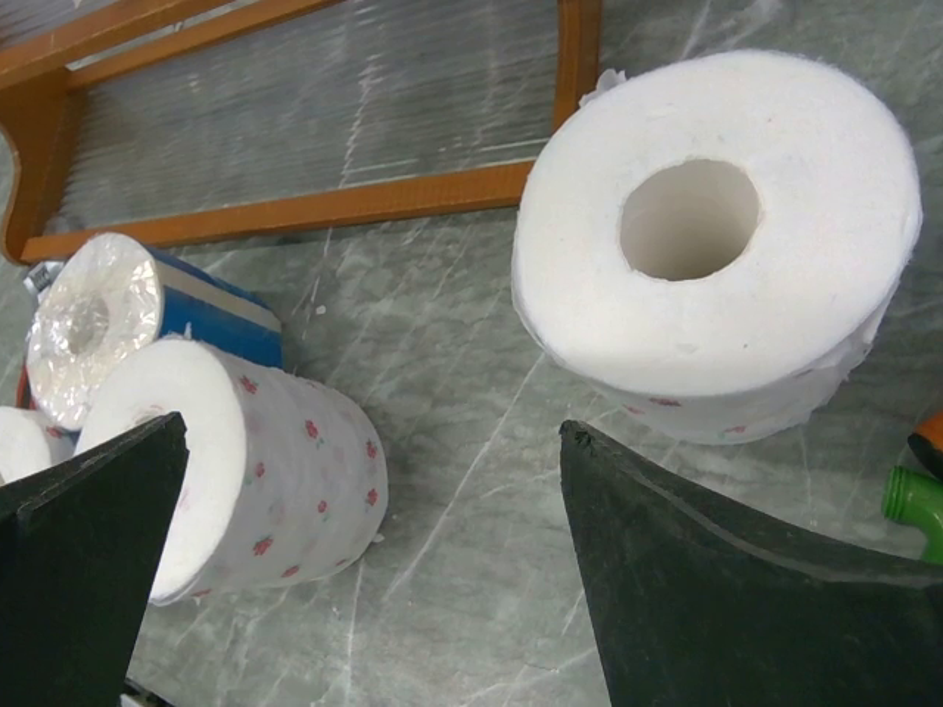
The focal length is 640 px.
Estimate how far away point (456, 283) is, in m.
0.358
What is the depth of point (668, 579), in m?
0.088
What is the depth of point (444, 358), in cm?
35.0
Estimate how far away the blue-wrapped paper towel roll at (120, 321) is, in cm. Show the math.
True size ≈ 12.3 cm
Opposite edges: (28, 351), (234, 286)
Apparent size = √((234 - 28)² + (351 - 286)²) = 216 px
Distance from the camera = focal length × true size / apparent size = 640 × 12.3 / 216 = 36.4 cm
